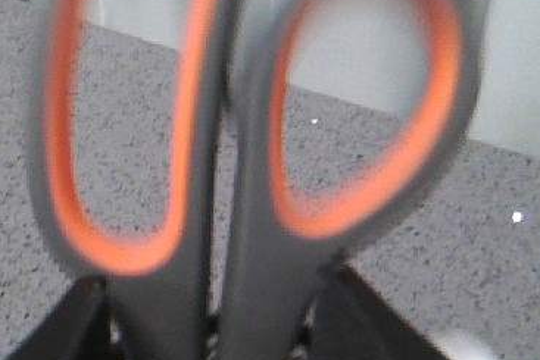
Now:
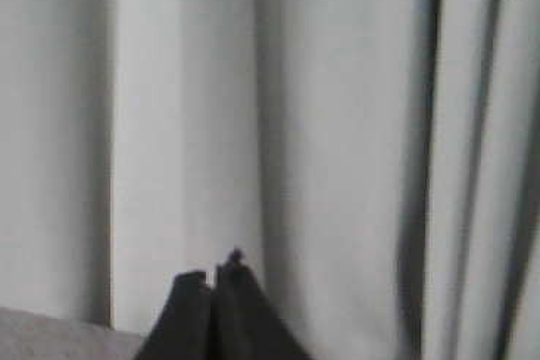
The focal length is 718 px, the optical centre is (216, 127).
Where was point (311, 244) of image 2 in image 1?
out of view
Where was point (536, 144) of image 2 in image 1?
out of view
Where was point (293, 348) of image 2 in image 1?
on the gripper
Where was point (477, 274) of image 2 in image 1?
out of view
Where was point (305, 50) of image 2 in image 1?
out of view
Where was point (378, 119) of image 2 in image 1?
out of view
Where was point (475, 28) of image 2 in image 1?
out of view
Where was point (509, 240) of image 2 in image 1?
out of view
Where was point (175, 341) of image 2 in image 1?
on the gripper
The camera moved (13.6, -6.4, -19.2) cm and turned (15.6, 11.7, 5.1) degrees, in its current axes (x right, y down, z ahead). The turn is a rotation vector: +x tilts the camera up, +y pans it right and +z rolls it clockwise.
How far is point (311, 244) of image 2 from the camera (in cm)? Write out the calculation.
In image 1: out of view, so can't triangulate
Estimated depth ≈ 55.2 cm
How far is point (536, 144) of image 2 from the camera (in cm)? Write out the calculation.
In image 1: out of view, so can't triangulate
Estimated depth ≈ 48.0 cm
